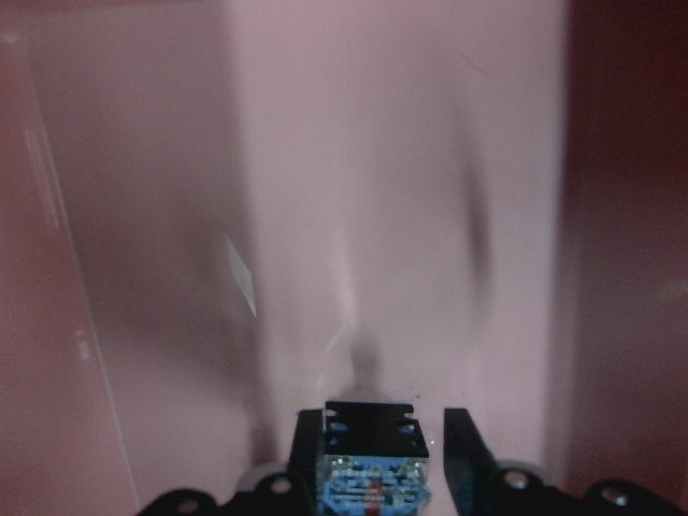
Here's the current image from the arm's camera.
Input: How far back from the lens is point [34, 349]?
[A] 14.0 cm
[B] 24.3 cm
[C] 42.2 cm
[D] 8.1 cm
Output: [A] 14.0 cm
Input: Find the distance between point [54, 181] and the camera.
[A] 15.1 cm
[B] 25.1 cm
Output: [A] 15.1 cm
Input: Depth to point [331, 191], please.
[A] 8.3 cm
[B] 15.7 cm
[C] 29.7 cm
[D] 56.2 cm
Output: [B] 15.7 cm
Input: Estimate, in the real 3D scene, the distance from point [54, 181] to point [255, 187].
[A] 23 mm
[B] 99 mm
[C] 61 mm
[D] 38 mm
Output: [C] 61 mm
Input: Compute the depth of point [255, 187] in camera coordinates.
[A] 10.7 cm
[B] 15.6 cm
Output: [B] 15.6 cm
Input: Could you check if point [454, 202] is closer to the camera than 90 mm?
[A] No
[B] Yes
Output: [A] No
